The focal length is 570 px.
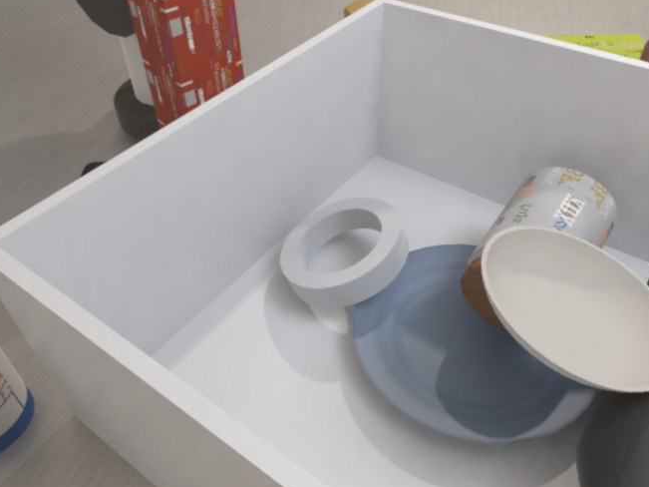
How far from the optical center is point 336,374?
429mm

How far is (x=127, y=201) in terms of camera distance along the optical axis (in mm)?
359

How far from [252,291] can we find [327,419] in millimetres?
136

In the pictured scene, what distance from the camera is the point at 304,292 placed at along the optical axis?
0.456 metres

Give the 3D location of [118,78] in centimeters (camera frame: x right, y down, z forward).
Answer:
(-28.1, -22.5, 77.6)

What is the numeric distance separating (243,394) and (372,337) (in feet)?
0.343

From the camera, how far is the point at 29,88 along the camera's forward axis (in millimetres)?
761

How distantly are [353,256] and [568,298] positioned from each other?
0.200 m

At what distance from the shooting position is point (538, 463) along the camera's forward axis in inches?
14.86

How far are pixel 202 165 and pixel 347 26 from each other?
18.3cm

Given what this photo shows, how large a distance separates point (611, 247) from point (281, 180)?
11.98 inches

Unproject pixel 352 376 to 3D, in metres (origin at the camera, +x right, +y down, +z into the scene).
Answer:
(0.021, 0.100, 0.428)

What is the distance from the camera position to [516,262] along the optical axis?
37.3cm

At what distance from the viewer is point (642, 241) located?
49.8 cm

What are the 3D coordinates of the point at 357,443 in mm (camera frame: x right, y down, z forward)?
(22, 136, 390)

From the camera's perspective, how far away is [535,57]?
1.511 feet

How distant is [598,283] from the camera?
14.86 inches
